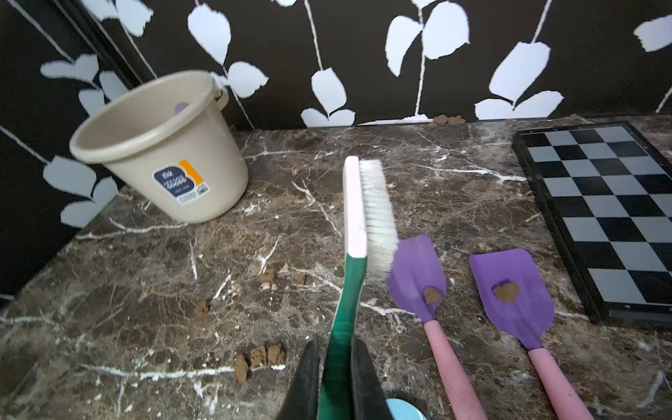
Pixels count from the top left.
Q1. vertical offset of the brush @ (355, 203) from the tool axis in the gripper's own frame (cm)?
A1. Up 3.2 cm

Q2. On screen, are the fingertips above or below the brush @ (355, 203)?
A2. Below

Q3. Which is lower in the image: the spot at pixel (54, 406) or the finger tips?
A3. The spot at pixel (54, 406)

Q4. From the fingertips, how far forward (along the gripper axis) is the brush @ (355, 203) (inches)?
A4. 2.5 in

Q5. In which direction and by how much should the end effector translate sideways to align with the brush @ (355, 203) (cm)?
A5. Right 1.2 cm

